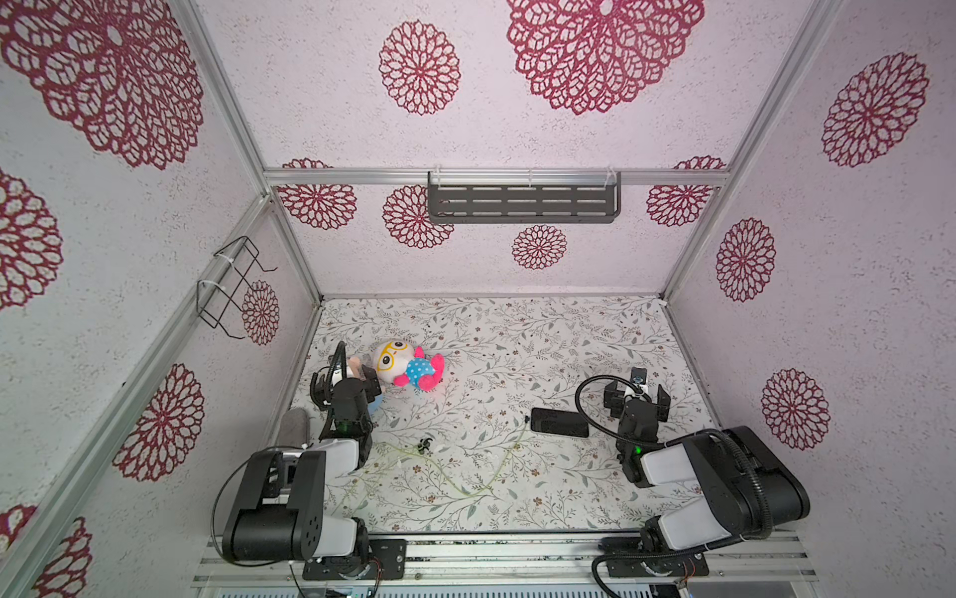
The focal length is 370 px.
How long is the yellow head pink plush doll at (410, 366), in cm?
18.6
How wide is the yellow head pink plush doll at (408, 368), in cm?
11.2
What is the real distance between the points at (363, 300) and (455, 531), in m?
0.764
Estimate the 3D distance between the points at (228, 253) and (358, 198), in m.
0.354
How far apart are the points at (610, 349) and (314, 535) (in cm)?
90.5
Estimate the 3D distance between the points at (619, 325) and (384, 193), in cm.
80.0
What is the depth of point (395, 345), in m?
1.011
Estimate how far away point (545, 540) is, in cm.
78.7
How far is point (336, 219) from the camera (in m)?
1.056
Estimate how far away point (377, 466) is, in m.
0.883
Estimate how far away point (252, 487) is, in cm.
45.6
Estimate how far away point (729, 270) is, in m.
0.994
